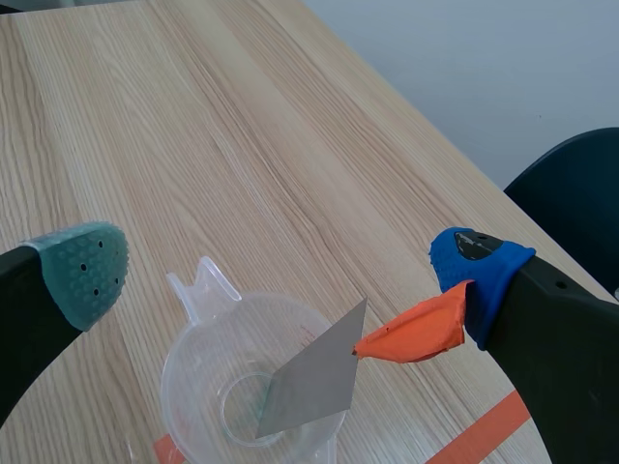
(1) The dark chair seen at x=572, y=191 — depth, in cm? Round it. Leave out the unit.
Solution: 41
